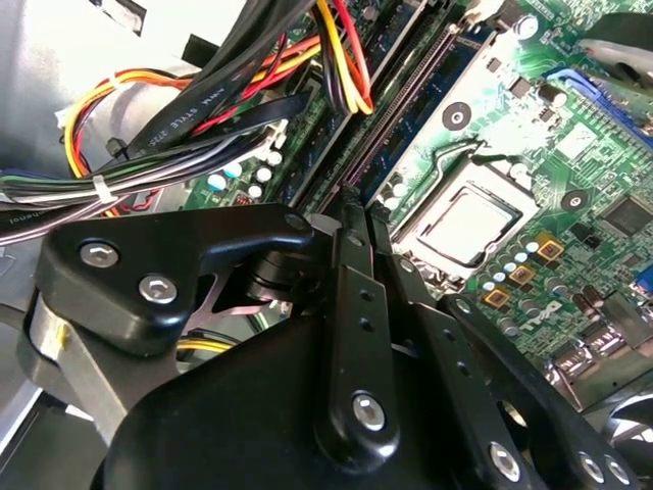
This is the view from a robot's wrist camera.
Q: Estimate the camera's range to the spot at pixel <57, 128>.
A: Looking through the camera, the spot at pixel <57, 128> is about 18.8 centimeters away.
Q: Between the spot at pixel <450, 124> and the spot at pixel <422, 377>, what's the distance?
A: distance from the spot at pixel <450, 124> to the spot at pixel <422, 377> is roughly 11.6 centimeters
Q: Which object has the greater depth, the spot at pixel <69, 432> or the spot at pixel <601, 87>?
A: Of the spot at pixel <69, 432> and the spot at pixel <601, 87>, the one farther from the camera is the spot at pixel <69, 432>.
Q: Pick the nearer of the spot at pixel <330, 422> and the spot at pixel <422, 377>.
A: Comparing the spot at pixel <330, 422> and the spot at pixel <422, 377>, the smaller distance from the camera belongs to the spot at pixel <330, 422>.
